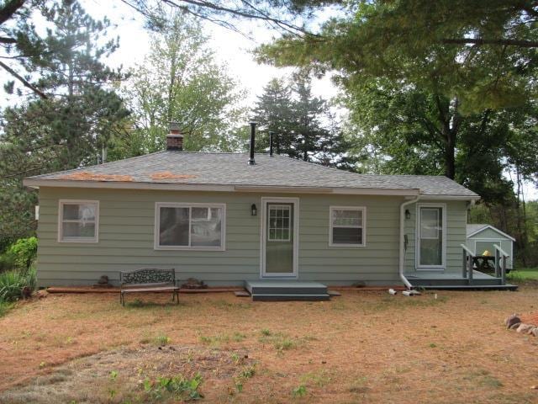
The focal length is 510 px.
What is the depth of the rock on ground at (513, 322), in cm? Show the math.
Opposite edges: (505, 325), (520, 317)
True span ≈ 27.7 cm
Span in pixels = √((520 − 505)² + (325 − 317)²) = 17 px
Depth = focal length × true span ÷ span in pixels = 510 × 27.7 ÷ 17 = 831.0 cm
